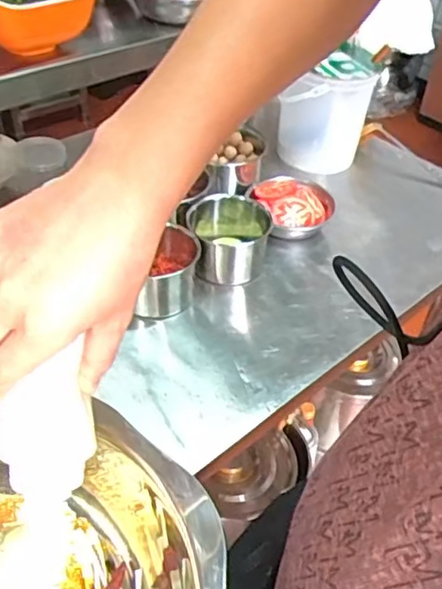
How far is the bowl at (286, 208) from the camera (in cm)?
108.4
